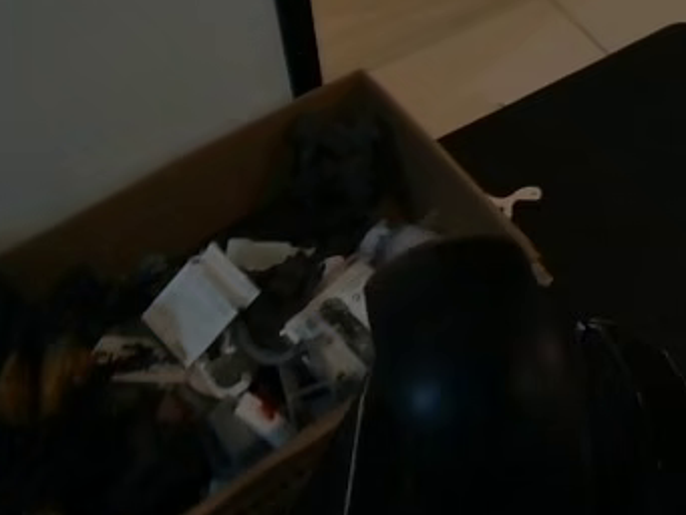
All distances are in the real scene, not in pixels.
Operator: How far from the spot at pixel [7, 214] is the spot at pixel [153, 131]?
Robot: It's about 0.135 metres.
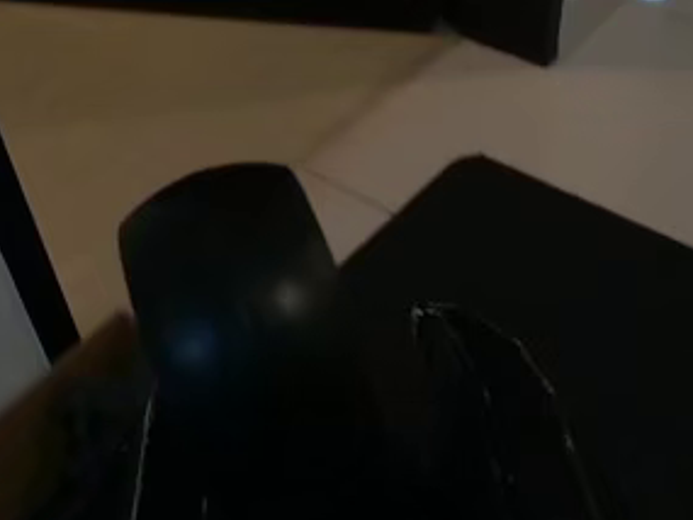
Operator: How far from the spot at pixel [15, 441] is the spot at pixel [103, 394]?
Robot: It's about 0.076 metres.
